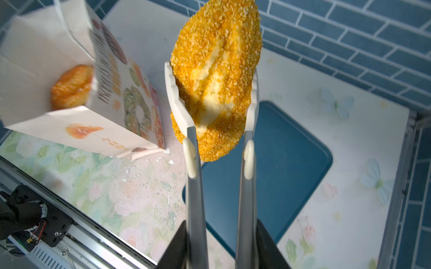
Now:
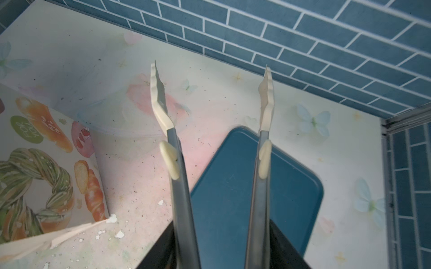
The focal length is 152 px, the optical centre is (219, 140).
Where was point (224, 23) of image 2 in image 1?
[265, 11]
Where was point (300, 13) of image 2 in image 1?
[331, 3]
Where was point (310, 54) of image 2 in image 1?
[341, 41]
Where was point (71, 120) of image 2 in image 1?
[148, 80]
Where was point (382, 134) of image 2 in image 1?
[410, 125]
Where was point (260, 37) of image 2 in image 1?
[296, 24]
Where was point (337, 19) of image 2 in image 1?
[367, 9]
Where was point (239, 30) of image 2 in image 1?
[277, 18]
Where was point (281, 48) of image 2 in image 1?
[313, 35]
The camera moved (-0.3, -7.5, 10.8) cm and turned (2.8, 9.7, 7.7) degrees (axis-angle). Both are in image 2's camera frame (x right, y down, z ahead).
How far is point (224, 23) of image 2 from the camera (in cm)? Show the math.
Match in image 1: (265, 11)
Lens distortion: small, but non-square pixels can throw off triangulation
Estimated depth ≈ 37.8 cm
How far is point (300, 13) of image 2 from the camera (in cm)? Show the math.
Match in image 1: (331, 3)
Lens distortion: small, but non-square pixels can throw off triangulation
Estimated depth ≈ 31.4 cm
